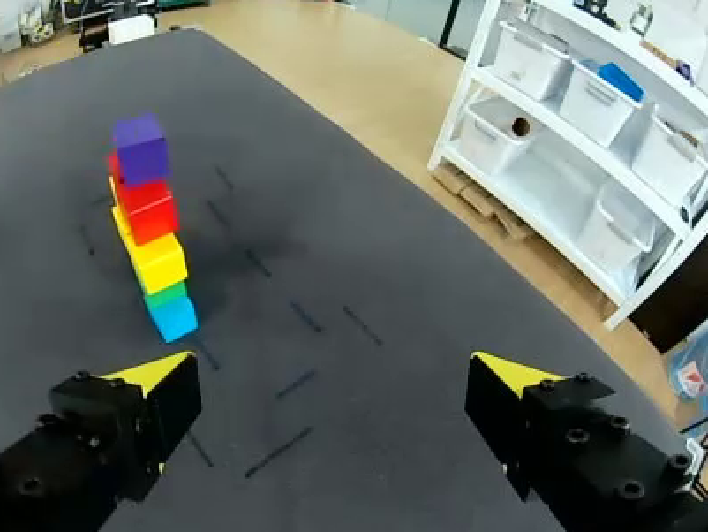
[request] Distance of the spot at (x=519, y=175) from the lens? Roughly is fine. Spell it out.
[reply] One hundred fifty-four centimetres
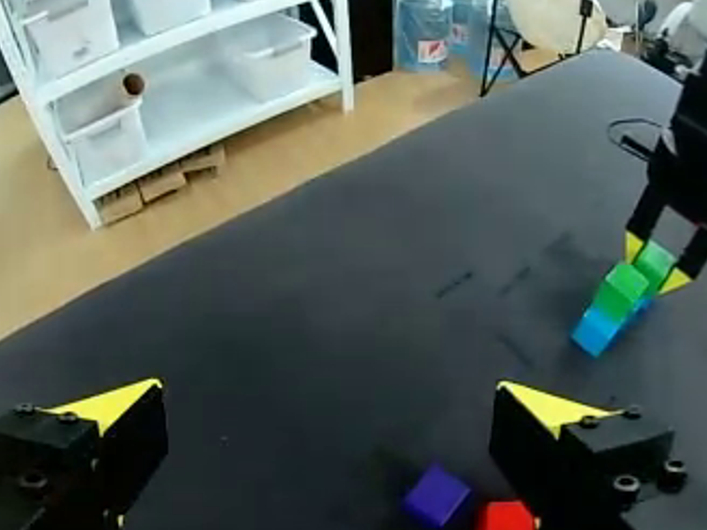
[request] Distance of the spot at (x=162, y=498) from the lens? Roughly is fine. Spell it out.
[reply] Twenty-seven centimetres
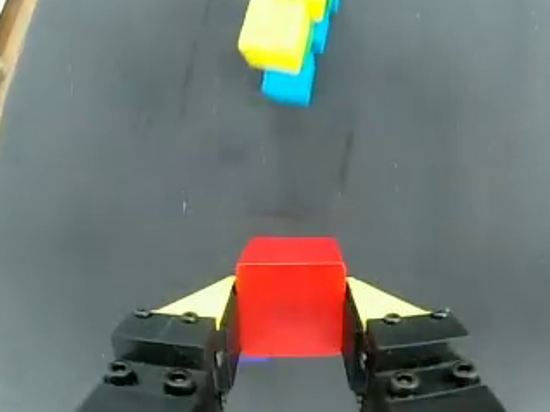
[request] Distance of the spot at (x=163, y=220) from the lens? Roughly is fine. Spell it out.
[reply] Twenty-eight centimetres
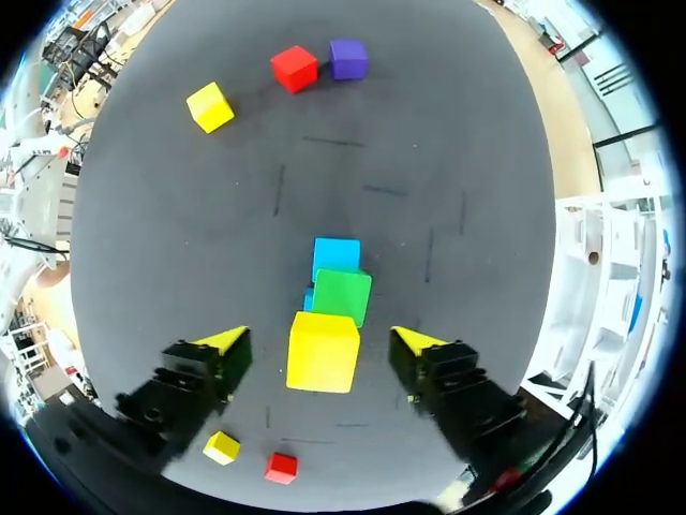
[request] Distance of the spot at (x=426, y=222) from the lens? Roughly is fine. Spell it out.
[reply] Eighteen centimetres
